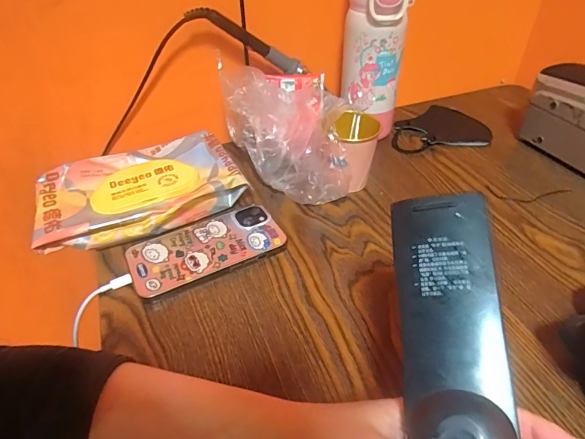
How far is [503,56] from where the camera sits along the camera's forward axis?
0.696 m

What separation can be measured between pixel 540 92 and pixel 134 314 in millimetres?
525

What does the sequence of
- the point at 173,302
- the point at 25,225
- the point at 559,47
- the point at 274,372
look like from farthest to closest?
the point at 559,47 → the point at 25,225 → the point at 173,302 → the point at 274,372

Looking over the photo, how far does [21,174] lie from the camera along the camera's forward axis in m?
0.510

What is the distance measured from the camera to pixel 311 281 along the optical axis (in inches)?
14.76

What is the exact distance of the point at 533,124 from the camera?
1.695ft

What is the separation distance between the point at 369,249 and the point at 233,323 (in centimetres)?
15.1

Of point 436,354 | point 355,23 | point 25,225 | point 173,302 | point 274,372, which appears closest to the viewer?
point 436,354

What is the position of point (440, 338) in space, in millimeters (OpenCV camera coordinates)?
(74, 59, 201)

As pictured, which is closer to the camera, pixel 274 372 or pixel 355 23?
pixel 274 372

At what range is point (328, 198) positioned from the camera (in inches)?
17.89

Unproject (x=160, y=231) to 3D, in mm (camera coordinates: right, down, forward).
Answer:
(-136, 13, 415)

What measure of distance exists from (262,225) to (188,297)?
10.5cm

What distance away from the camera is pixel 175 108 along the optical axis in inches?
21.07

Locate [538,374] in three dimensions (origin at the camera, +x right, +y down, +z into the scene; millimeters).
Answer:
(181, 114, 298)

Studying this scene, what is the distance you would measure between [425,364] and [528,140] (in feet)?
1.460

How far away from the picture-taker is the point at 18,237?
54.5 cm

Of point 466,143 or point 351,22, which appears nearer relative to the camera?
point 351,22

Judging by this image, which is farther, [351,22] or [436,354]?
[351,22]

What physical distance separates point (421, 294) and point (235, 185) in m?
0.269

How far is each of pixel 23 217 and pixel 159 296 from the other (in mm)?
303

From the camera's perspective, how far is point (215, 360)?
31.5cm

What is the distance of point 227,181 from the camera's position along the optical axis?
43.1 cm
